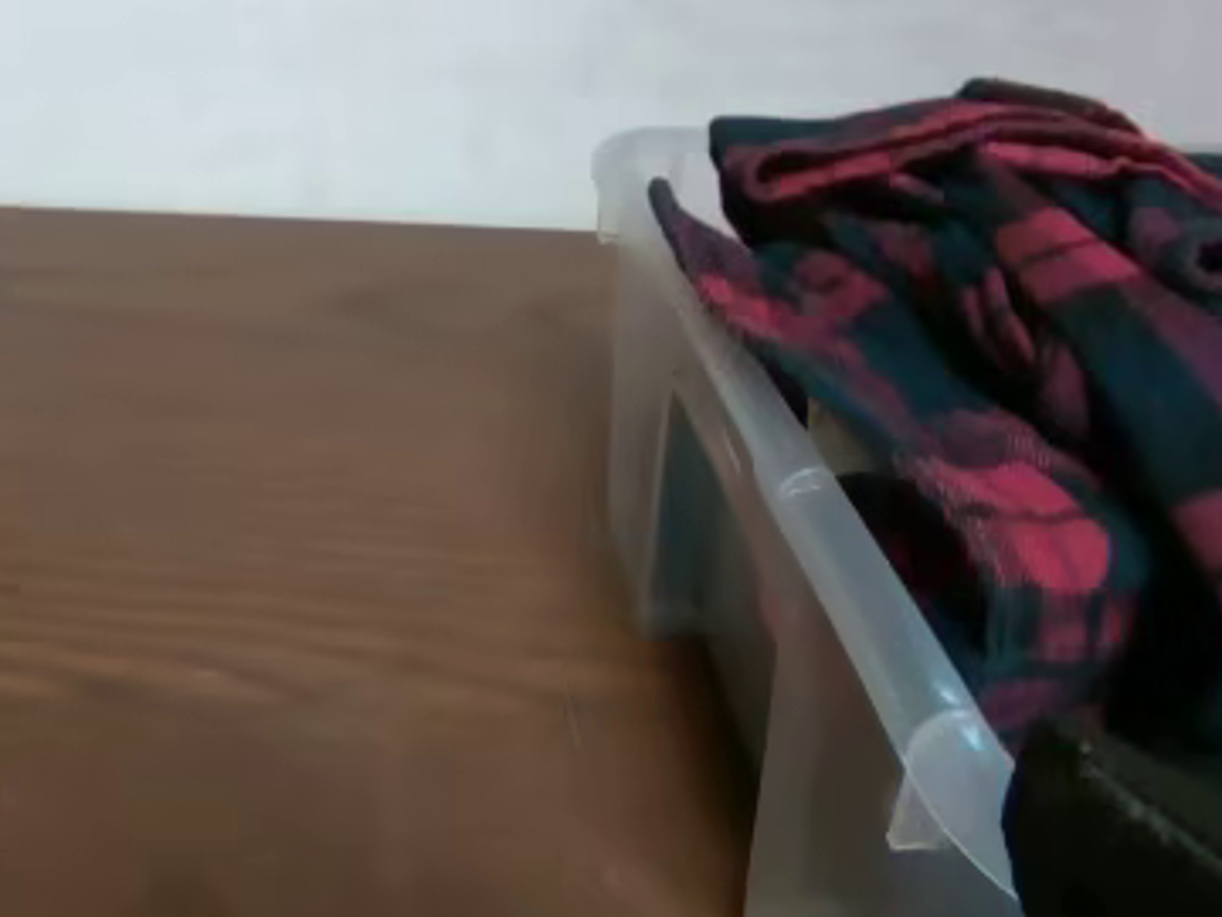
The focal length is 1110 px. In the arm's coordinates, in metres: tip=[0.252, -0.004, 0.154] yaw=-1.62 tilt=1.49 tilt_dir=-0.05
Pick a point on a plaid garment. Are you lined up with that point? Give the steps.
Plaid garment: pixel (1176, 368)
Where the gripper would land if it went straight down: below the picture
Offset right in the picture: about 0.133 m
Offset up in the picture: about 0.110 m
Picture right, in the arm's axes = (cos(yaw), sin(yaw)) = (cos(-1.62), sin(-1.62)) = (-0.049, -0.999)
Picture up, in the arm's axes = (-sin(yaw), cos(yaw)) = (0.999, -0.049)
Move = offset right * picture right + offset up * picture up = 0.133 * (-0.049, -0.999) + 0.110 * (0.999, -0.049) = (0.103, -0.138) m
New position = tip + move = (0.252, -0.004) + (0.103, -0.138) = (0.355, -0.142) m
Length of the move = sqrt(0.103^2 + (-0.138)^2) = 0.172 m
Lined up (within 0.02 m)? 0.172 >= 0.02, so no
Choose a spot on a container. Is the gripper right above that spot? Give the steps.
Container: pixel (880, 911)
Where the gripper would land if it went straight down: below the picture
Offset right in the picture: about 0.090 m
Offset up in the picture: about 0.066 m
Picture right, in the arm's axes = (cos(yaw), sin(yaw)) = (cos(-1.62), sin(-1.62)) = (-0.049, -0.999)
Picture up, in the arm's axes = (-sin(yaw), cos(yaw)) = (0.999, -0.049)
Move = offset right * picture right + offset up * picture up = 0.090 * (-0.049, -0.999) + 0.066 * (0.999, -0.049) = (0.062, -0.093) m
New position = tip + move = (0.252, -0.004) + (0.062, -0.093) = (0.314, -0.097) m
Length of the move = sqrt(0.062^2 + (-0.093)^2) = 0.112 m
Lined up (within 0.02 m)? 0.112 >= 0.02, so no
